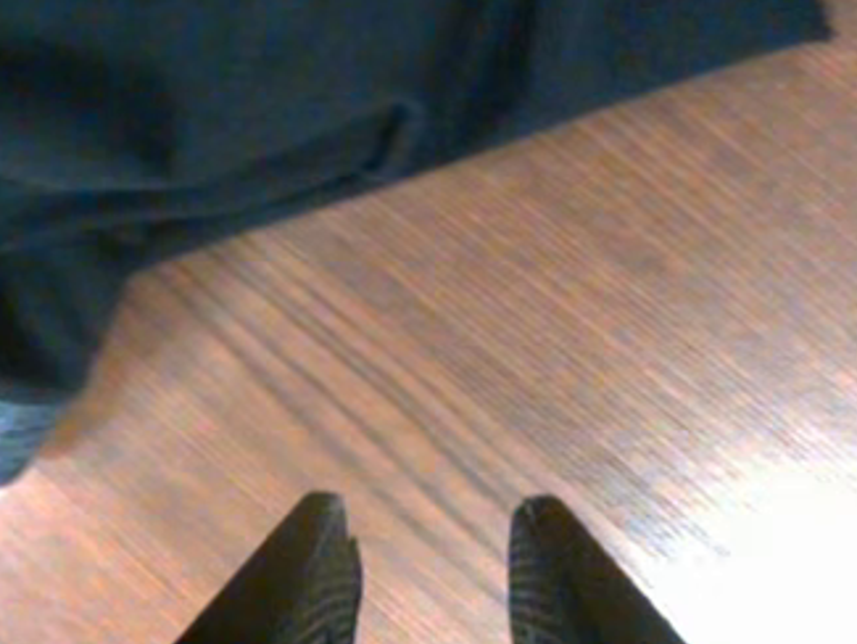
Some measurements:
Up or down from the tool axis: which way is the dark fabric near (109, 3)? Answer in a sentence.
To aim directly at the dark fabric near (109, 3), the end effector must shift, in its own frame, up.

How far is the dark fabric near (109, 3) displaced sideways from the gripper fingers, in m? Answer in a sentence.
The side-to-side move that centers the gripper on the dark fabric near (109, 3) is 0.072 meters left.

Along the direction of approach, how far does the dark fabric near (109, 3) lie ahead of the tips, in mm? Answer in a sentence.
The forward distance from the fingertips along the tool axis to the dark fabric near (109, 3) is 122 millimeters.

